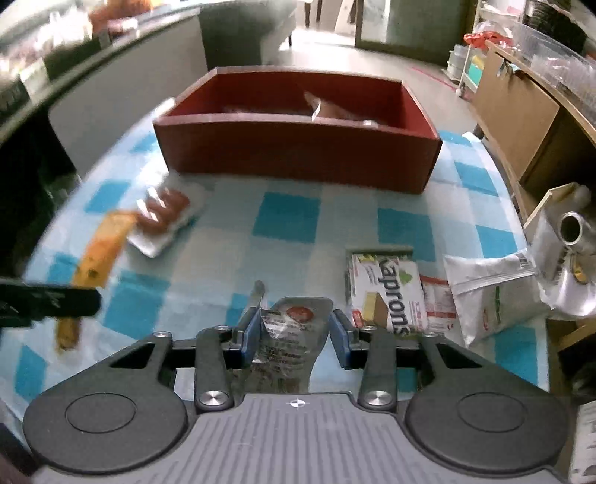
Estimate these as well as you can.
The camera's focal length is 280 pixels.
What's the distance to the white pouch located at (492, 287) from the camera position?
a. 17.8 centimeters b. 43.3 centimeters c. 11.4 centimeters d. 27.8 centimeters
a.
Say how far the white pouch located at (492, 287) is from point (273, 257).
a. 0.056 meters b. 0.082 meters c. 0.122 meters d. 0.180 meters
d.
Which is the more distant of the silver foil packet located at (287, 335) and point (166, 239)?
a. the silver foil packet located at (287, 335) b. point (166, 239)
b.
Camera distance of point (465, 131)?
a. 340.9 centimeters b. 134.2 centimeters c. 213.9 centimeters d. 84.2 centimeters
d.
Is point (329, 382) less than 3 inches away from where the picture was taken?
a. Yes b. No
b.
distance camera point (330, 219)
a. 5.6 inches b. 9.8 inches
b.
